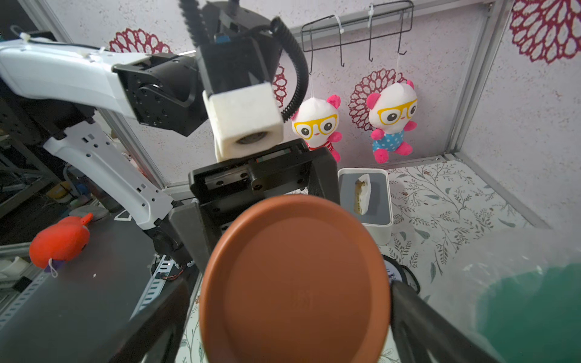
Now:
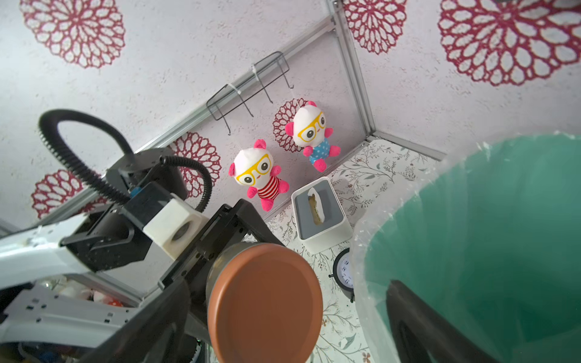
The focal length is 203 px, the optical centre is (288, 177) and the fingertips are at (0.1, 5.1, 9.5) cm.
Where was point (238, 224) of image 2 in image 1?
[303, 174]
